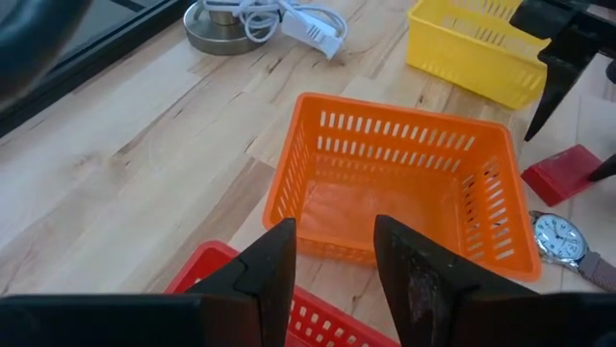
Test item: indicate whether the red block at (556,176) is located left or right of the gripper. right
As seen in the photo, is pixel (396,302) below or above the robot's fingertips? below
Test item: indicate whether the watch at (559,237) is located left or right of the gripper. right
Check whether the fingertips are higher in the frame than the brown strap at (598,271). yes
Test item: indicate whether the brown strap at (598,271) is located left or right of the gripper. right
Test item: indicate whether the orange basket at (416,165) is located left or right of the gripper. right
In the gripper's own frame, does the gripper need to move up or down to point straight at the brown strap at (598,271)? down
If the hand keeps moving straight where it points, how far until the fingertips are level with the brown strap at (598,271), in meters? about 0.090 meters
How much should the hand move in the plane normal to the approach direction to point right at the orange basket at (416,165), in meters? right 0.076 meters; down 0.023 meters
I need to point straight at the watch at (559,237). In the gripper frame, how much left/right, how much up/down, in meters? right 0.177 meters; down 0.067 meters
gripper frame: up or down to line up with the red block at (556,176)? down
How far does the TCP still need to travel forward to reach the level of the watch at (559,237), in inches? about 4.2 inches
